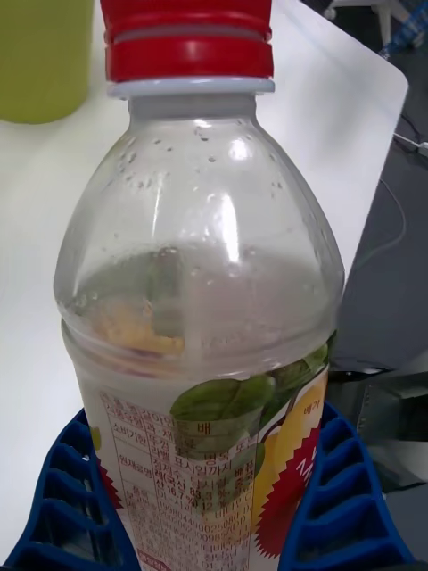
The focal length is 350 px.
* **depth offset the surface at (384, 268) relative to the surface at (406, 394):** 120cm.
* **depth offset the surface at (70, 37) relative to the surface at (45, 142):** -7cm.
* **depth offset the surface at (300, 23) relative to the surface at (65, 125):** 21cm.
